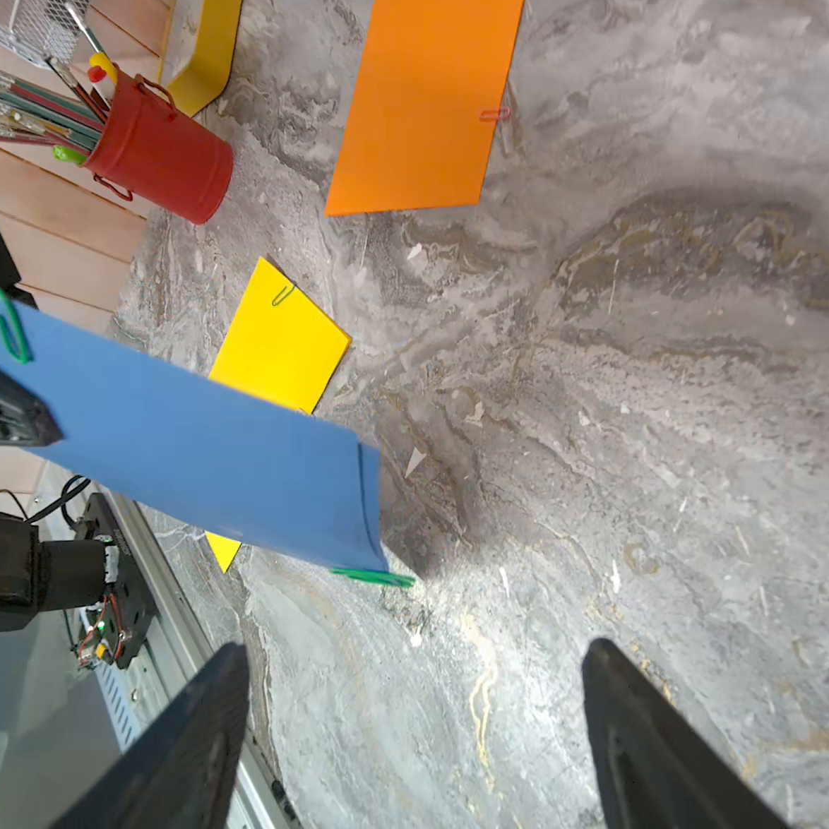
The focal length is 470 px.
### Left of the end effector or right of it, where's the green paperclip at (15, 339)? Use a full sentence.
To reach the green paperclip at (15, 339), the hand has to go left.

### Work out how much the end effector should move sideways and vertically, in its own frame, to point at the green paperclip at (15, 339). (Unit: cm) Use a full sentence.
The sideways and vertical offset from the gripper's axis to the green paperclip at (15, 339) is 10.1 cm to the left and 4.8 cm up.

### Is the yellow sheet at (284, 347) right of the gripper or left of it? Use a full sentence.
Measured against the claw, the yellow sheet at (284, 347) lies left.

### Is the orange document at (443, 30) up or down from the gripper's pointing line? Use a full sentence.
To aim directly at the orange document at (443, 30), the end effector must shift, in its own frame, up.

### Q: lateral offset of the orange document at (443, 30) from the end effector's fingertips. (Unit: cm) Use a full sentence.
The lateral offset of the orange document at (443, 30) from the gripper fingertips is 1.4 cm to the right.

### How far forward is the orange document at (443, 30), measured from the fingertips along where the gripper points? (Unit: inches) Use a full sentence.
Projected onto the approach axis, the distance from the fingertips to the orange document at (443, 30) comes to 14.1 in.

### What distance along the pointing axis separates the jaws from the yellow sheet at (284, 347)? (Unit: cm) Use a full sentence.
The forward distance from the fingertips along the gripper's axis to the yellow sheet at (284, 347) is 30.8 cm.

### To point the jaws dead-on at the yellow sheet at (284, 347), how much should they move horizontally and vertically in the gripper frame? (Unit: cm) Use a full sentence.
In the gripper frame, pointing the fingers straight at the yellow sheet at (284, 347) calls for a shift of 11.6 cm to the left and 5.2 cm down.

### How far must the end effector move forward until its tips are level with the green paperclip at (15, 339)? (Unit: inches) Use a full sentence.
The approach depth from the fingertips to the green paperclip at (15, 339) is about 1.9 in.

